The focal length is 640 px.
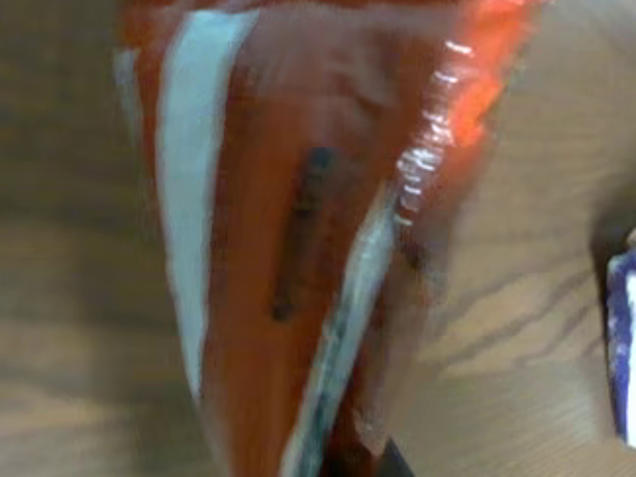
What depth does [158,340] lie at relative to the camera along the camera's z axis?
0.18 meters

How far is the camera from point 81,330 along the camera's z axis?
0.548ft

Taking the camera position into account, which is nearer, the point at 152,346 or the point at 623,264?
the point at 152,346

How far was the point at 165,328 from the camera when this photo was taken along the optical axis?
18.5 cm

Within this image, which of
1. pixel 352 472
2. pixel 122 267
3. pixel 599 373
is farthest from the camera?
pixel 599 373

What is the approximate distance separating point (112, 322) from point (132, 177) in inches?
1.60

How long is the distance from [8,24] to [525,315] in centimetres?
26.7

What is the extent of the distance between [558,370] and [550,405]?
0.067 feet

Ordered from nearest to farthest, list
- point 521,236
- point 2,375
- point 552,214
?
1. point 2,375
2. point 521,236
3. point 552,214

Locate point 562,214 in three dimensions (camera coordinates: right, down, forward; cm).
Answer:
(13.9, -1.3, 36.2)

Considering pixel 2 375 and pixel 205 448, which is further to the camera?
pixel 205 448

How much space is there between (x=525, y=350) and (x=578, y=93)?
162mm

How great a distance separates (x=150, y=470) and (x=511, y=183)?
225mm

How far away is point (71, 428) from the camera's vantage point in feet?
0.54

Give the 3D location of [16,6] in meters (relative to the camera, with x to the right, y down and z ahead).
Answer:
(-0.075, -0.058, 0.159)

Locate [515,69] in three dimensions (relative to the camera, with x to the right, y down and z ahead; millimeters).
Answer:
(102, -87, 330)

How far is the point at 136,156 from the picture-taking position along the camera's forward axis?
7.10 inches

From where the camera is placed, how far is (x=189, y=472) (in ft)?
0.62

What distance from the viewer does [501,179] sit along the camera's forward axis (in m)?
0.32

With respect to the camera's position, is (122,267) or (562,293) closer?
(122,267)

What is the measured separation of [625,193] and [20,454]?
1.311ft

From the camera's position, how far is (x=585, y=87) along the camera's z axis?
38.9 cm

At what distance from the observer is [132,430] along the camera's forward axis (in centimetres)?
17.6
